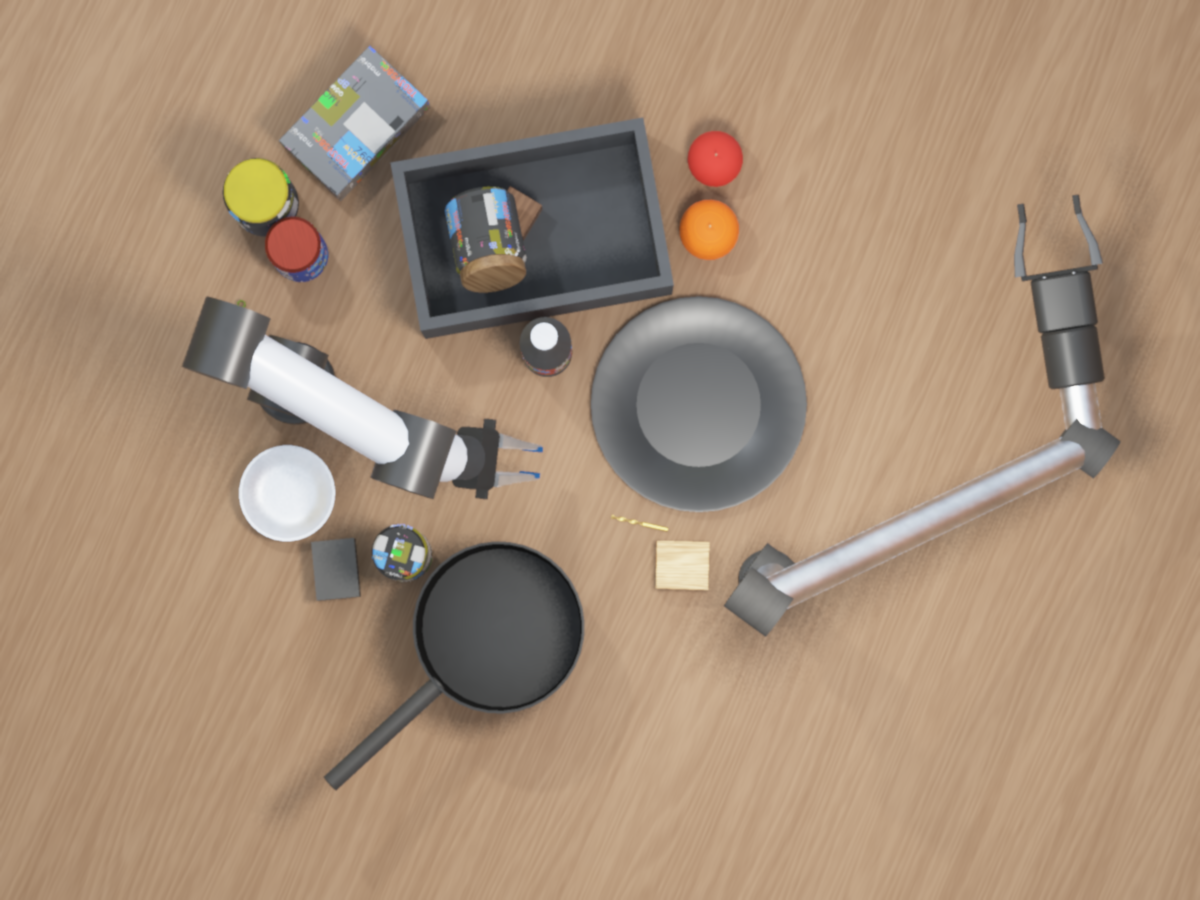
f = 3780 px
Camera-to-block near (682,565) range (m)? 4.47 metres
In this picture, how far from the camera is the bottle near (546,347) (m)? 4.29 metres
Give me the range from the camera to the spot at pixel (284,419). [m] 4.48 metres
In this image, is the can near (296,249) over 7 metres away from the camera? no
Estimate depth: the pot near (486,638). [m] 4.50 metres
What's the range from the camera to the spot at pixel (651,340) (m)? 4.51 metres
